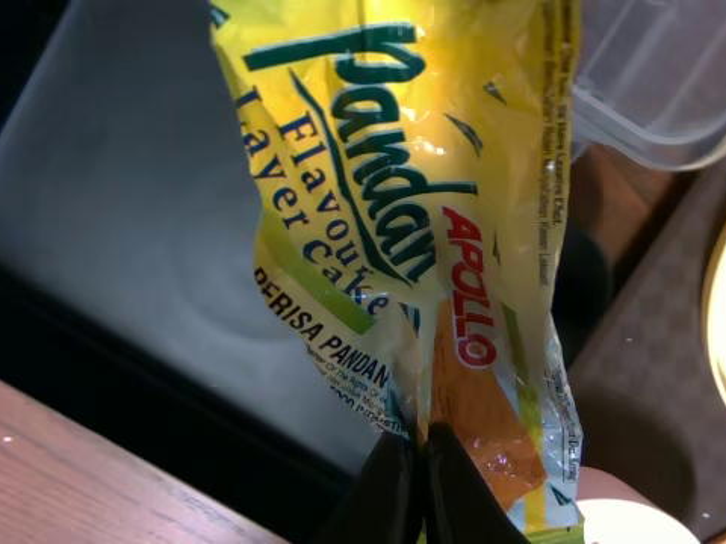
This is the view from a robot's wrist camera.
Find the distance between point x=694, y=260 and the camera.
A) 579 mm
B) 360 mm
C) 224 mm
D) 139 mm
C)
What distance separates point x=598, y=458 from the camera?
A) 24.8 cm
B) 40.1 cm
A)
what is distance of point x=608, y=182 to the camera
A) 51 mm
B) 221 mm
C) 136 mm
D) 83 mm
B)
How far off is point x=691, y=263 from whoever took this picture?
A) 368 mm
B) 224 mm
B)
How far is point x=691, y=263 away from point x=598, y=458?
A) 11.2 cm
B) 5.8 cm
A)
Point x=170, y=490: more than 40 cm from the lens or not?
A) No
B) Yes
A)
